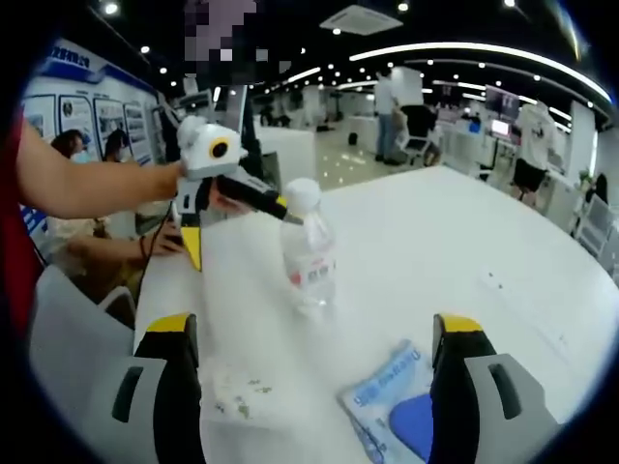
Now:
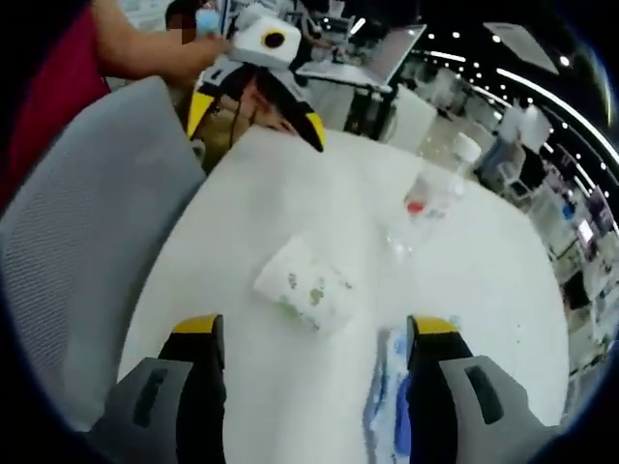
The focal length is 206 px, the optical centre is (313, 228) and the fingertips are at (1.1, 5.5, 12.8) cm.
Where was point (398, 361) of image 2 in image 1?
[369, 411]
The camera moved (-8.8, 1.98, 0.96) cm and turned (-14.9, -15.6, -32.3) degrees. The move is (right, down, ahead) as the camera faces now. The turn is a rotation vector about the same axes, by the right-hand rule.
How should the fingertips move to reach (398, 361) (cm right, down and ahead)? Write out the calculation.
Same point in image 1: (369, 411)
Lens distortion: too large to triangulate
Depth by eye ≈ 16.5 cm
Right of the camera ≈ 8.8 cm
Down from the camera ≈ 13.7 cm
Offset = (right, down, depth) - fingertips = (8.8, 13.7, 16.5) - (1.1, 5.5, 12.8) = (7.7, 8.2, 3.7) cm
Would the fingertips close on that exact spot? no
